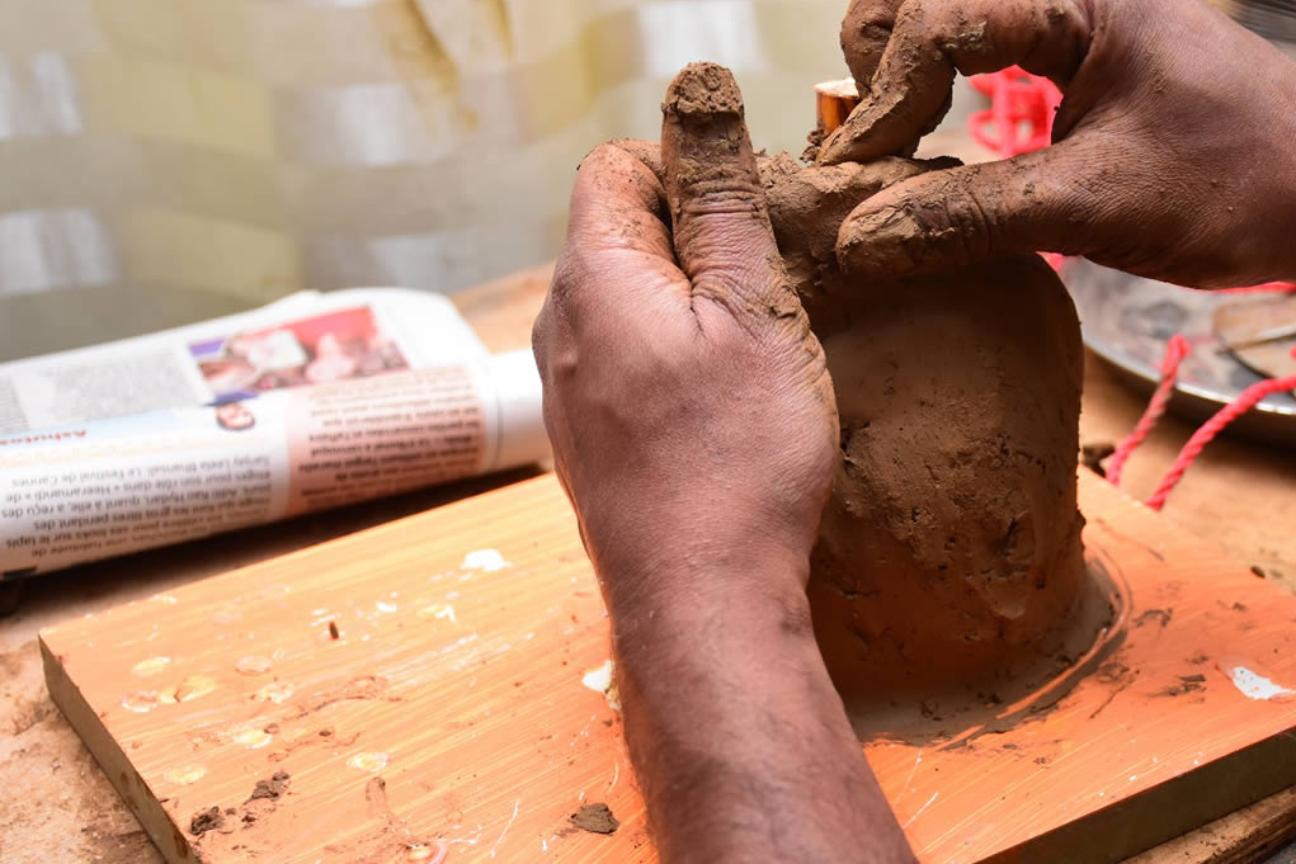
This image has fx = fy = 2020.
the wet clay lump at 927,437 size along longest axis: 8.2 inches
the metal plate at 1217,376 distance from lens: 35.5 inches
